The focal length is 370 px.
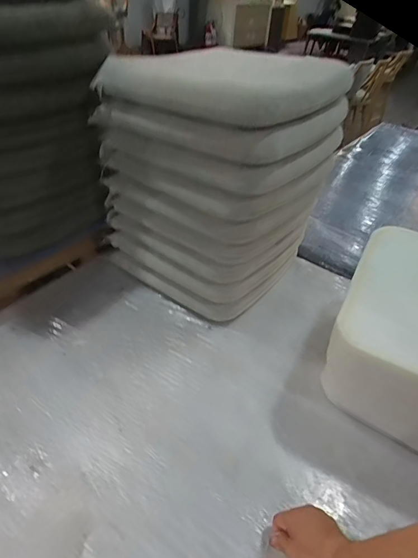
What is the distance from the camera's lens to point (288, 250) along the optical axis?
108.7cm

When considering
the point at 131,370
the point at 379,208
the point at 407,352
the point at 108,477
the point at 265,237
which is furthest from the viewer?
the point at 379,208

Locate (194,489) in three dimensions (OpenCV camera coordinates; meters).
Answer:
(-0.026, 0.367, 0.650)

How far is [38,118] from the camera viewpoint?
30.71 inches

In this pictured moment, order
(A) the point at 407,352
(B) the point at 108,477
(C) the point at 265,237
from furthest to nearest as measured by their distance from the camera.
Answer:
(A) the point at 407,352 → (C) the point at 265,237 → (B) the point at 108,477

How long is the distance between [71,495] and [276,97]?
751 millimetres

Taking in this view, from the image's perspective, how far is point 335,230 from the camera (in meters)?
1.347

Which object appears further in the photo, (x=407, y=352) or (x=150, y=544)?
(x=407, y=352)

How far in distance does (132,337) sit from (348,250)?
30.24 inches

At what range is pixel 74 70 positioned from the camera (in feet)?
2.472

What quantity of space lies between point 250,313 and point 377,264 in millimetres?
354

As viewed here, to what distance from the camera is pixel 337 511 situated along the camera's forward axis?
652mm

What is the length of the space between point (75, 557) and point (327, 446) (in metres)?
0.470

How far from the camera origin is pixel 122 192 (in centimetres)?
94.7

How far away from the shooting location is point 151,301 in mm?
1014

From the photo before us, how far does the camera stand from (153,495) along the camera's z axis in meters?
0.639

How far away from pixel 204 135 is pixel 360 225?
90.5 cm

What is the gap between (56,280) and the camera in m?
0.970

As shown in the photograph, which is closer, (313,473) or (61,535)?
(61,535)

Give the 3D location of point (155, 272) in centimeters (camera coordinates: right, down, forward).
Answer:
(-14.5, -1.9, 101.6)

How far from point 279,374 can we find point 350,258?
0.544 meters

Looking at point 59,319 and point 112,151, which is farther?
point 59,319

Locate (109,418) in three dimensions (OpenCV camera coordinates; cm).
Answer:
(-19.9, 28.0, 74.8)
